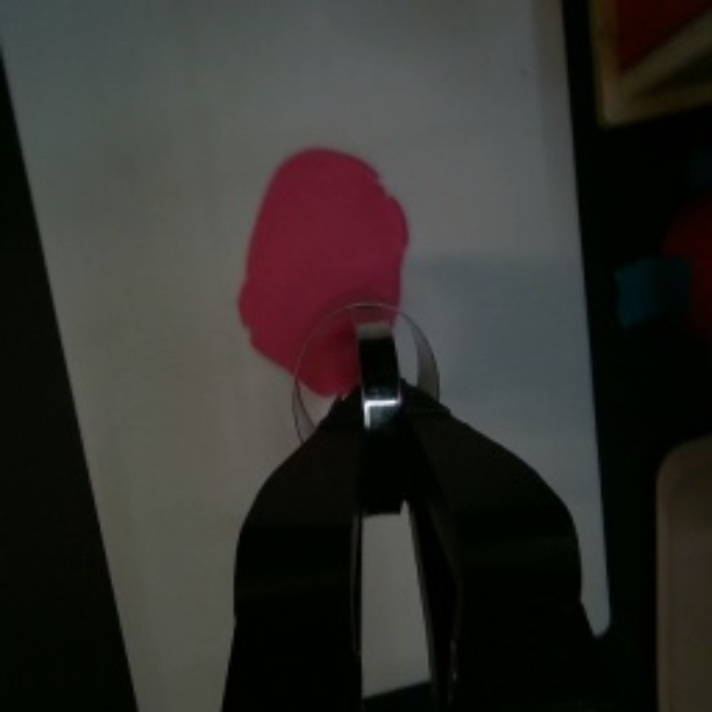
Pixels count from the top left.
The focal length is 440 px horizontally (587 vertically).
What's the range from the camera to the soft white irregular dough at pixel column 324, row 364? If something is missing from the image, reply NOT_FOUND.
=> NOT_FOUND
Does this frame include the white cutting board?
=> Yes
